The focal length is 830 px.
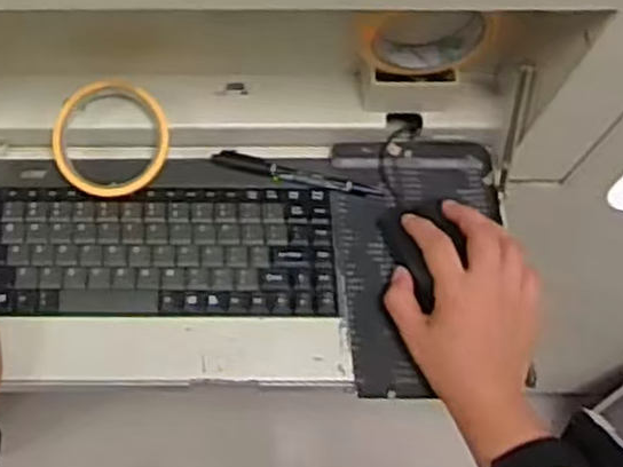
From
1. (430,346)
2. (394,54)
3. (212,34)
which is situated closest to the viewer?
(430,346)

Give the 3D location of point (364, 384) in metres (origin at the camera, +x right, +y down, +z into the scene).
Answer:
(0.036, 0.108, 0.615)

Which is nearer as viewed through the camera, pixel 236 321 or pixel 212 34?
pixel 236 321

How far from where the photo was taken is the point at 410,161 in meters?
0.703

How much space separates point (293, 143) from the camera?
67.7 cm

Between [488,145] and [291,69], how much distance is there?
17.5cm

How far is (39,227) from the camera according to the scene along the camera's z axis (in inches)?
24.59

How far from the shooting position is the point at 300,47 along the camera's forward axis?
28.40 inches

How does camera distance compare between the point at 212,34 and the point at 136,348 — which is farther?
the point at 212,34

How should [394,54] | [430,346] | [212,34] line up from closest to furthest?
[430,346], [394,54], [212,34]

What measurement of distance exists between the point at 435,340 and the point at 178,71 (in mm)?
329

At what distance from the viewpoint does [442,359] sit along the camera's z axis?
59.2cm

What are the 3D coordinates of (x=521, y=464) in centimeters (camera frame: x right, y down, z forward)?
(12.3, 13.9, 53.5)

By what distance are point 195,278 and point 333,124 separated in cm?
16.9

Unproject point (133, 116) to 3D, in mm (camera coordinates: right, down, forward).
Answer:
(-141, -93, 646)

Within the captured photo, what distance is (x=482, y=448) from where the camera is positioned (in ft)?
1.862

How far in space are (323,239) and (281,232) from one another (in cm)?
3.3

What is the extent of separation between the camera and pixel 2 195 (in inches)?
24.89

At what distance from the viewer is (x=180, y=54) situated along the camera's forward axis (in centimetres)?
73.1

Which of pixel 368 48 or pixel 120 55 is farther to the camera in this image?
pixel 120 55

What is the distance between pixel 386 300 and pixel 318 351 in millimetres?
61

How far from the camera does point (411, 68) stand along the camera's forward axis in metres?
0.667

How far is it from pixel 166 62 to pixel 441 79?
23.7 cm
